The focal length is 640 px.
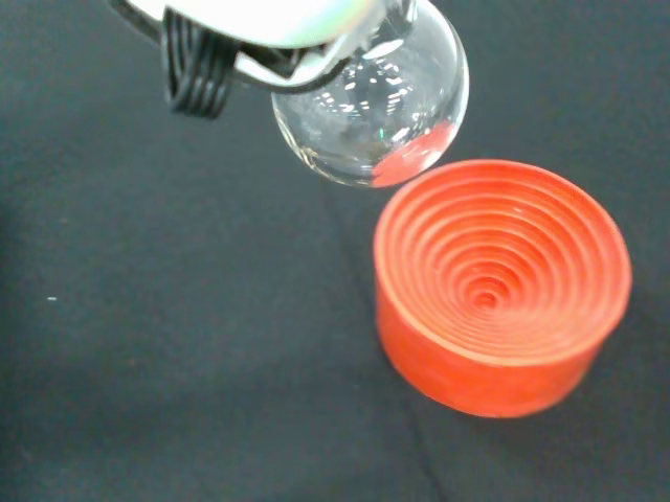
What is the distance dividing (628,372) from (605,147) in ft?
0.443

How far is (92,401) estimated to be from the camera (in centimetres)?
27.8

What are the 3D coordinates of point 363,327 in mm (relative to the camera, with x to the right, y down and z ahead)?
(12, 35, 297)

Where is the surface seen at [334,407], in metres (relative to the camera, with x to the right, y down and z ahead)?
(-0.002, 0.067, 0.276)

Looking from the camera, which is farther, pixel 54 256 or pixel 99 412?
pixel 54 256

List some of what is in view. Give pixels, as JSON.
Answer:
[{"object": "round-bottom flask", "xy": [369, 110]}, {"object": "stand", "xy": [501, 282]}]

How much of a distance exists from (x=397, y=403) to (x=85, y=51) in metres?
0.301

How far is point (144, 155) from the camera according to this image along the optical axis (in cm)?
35.9

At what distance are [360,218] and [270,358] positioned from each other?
0.090 metres

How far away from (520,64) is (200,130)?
0.200 m

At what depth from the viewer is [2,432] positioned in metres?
0.270

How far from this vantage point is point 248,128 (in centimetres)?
37.1

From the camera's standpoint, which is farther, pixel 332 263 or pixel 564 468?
pixel 332 263

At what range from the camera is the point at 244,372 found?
284 millimetres

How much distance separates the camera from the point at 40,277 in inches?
12.31

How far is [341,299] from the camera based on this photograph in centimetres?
30.5

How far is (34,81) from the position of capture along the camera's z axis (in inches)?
15.61

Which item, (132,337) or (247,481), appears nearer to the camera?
(247,481)
